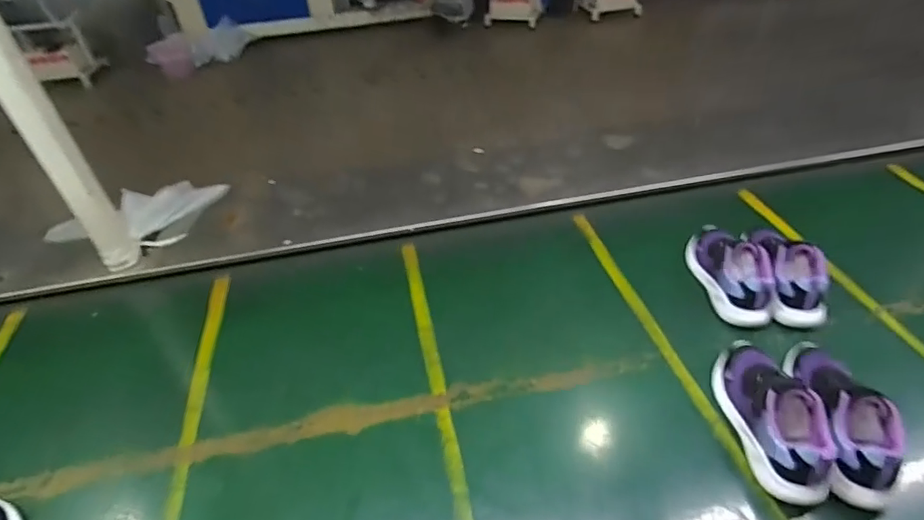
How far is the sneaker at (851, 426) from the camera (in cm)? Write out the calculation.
Opposite edges: (812, 342), (880, 510)
Real size parallel to the image plane ≈ 22.1 cm
Size in pixels = √((880 − 812)² + (510 − 342)²) = 181 px
Focal length ≈ 530 px
Distance = focal length × real size ÷ size in pixels = 530 × 22.1 ÷ 181 = 64.7 cm
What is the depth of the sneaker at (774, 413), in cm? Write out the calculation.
Opposite edges: (738, 340), (821, 503)
Real size parallel to the image plane ≈ 23.0 cm
Size in pixels = √((821 − 738)² + (503 − 340)²) = 183 px
Distance = focal length × real size ÷ size in pixels = 530 × 23.0 ÷ 183 = 66.6 cm
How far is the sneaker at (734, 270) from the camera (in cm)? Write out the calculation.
Opposite edges: (705, 225), (766, 324)
Real size parallel to the image plane ≈ 19.2 cm
Size in pixels = √((766 − 705)² + (324 − 225)²) = 116 px
Distance = focal length × real size ÷ size in pixels = 530 × 19.2 ÷ 116 = 87.7 cm
